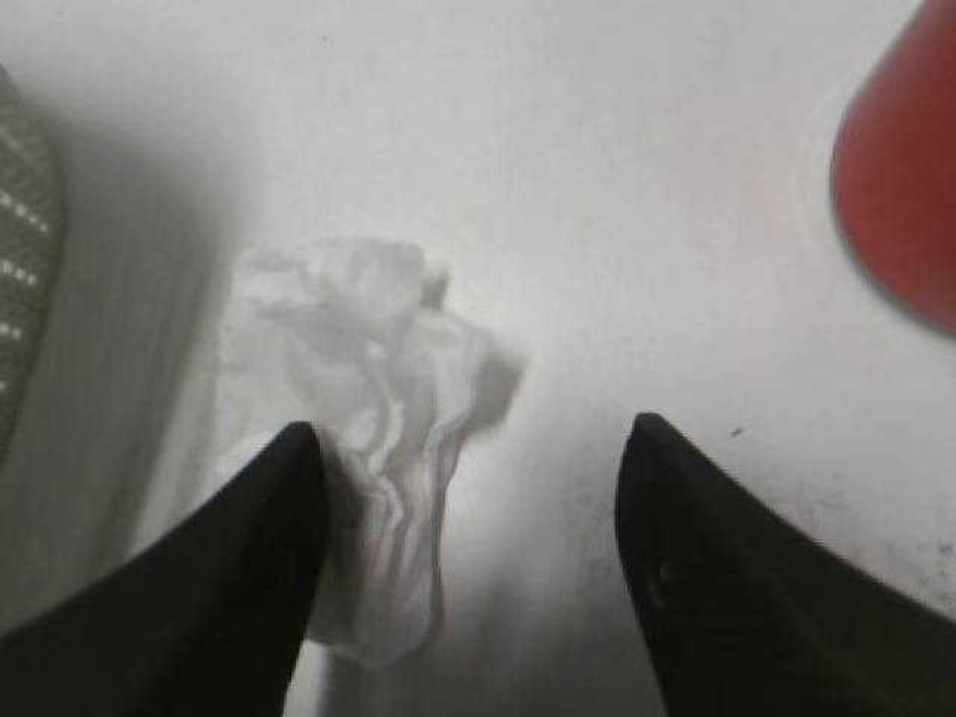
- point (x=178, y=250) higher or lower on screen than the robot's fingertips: higher
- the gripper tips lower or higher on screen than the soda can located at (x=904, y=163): lower
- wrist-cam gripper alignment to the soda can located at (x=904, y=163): 58 millimeters to the right / 53 millimeters up
